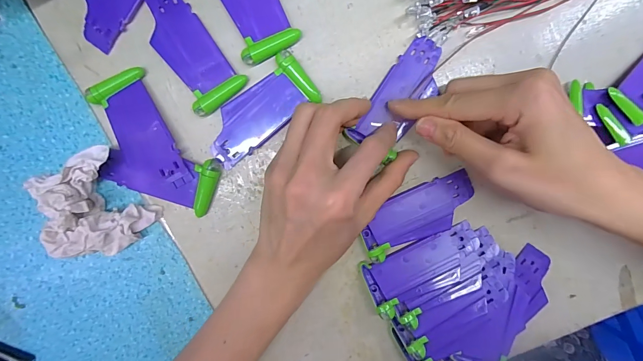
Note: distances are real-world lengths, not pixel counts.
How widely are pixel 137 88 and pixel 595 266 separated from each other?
1.215 feet

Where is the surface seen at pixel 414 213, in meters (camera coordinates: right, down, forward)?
(0.070, 0.025, 0.248)

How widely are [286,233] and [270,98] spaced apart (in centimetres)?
10.0

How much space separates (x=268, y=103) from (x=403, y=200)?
0.406 ft

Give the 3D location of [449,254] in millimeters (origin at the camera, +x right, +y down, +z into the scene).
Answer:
(97, 56, 249)

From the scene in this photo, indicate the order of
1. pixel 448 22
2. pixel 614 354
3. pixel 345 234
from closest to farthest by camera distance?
pixel 345 234 < pixel 448 22 < pixel 614 354

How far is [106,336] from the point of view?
0.264 meters

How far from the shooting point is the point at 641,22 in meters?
0.231

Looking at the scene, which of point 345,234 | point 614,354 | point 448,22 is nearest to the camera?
point 345,234

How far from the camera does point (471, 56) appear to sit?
0.238 meters

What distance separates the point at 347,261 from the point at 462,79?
156mm

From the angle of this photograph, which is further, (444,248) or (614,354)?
(614,354)

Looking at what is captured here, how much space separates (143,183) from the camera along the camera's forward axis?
24.6 centimetres

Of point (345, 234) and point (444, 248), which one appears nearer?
point (345, 234)

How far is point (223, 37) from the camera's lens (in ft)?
0.776

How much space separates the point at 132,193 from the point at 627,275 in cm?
38.6

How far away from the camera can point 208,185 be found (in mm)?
242

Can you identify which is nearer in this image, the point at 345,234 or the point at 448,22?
the point at 345,234

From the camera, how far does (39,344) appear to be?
0.866 feet

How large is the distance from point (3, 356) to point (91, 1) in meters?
0.286

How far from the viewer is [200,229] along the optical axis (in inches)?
9.98

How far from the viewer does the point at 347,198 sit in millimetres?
185

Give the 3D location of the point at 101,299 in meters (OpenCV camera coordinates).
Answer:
(-0.175, 0.094, 0.260)
